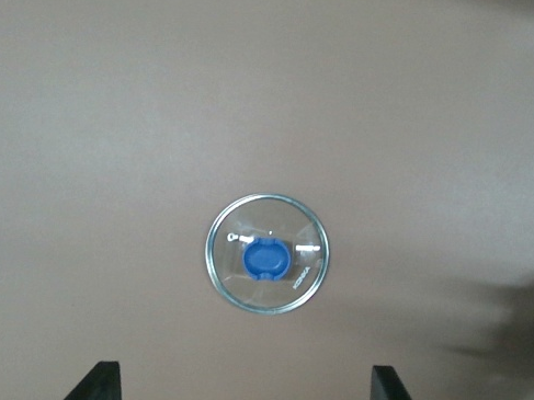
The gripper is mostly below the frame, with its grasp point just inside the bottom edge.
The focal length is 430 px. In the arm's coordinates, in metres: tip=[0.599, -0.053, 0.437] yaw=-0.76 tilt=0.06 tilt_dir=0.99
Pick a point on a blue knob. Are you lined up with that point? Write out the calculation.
Blue knob: at (265, 256)
Going straight down, the gripper lands at: (269, 267)
Offset right in the image ≈ -0.004 m
Offset up in the image ≈ 0.014 m
Image right, in the arm's axes = (cos(yaw), sin(yaw)) = (cos(-0.76), sin(-0.76)) = (0.725, -0.689)
Image up, in the arm's axes = (-sin(yaw), cos(yaw)) = (0.689, 0.725)
Move = offset right × image right + offset up × image up = -0.004 × (0.725, -0.689) + 0.014 × (0.689, 0.725) = (0.007, 0.013) m
Target = tip + move = (0.599, -0.053) + (0.007, 0.013) = (0.606, -0.040) m
Length of the move = √(0.007² + 0.013²) = 0.015 m
Lined up (within 0.02 m)? 0.015 < 0.02, so yes
